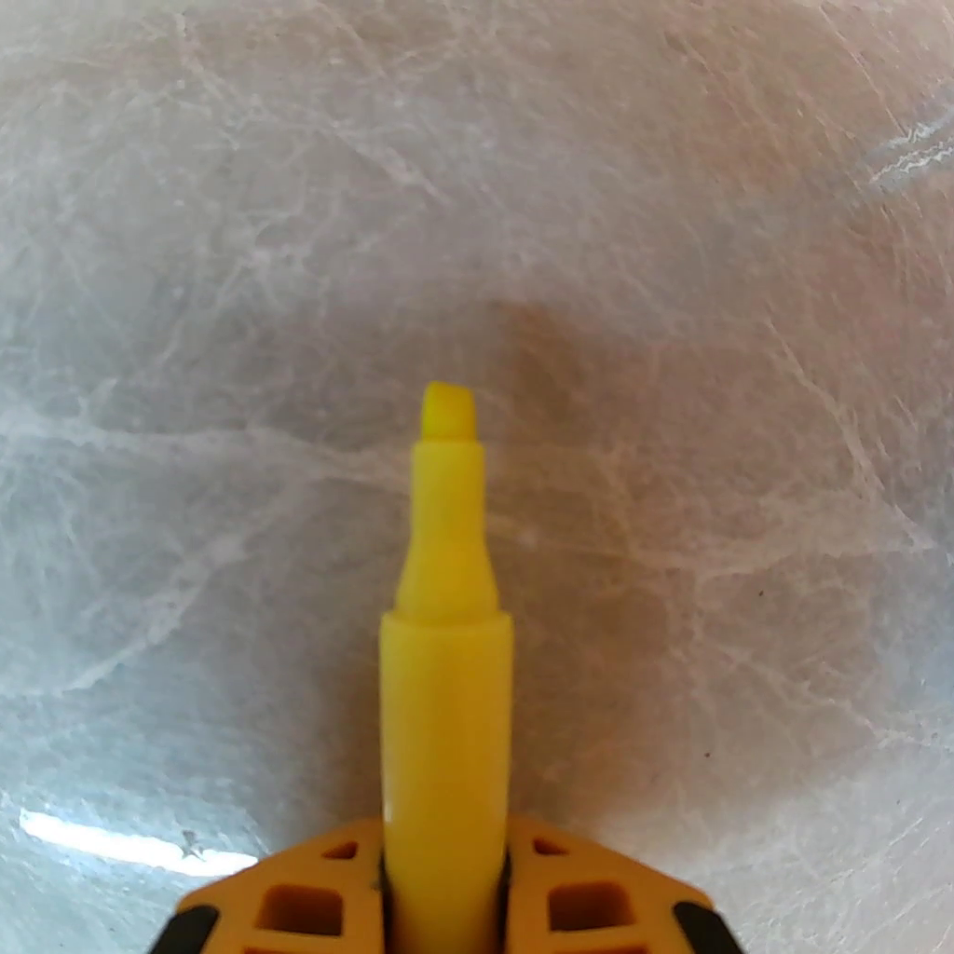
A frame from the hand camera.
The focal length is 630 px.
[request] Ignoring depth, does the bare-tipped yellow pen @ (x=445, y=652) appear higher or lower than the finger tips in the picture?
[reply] Higher.
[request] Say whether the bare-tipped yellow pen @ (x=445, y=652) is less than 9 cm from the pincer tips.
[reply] Yep.
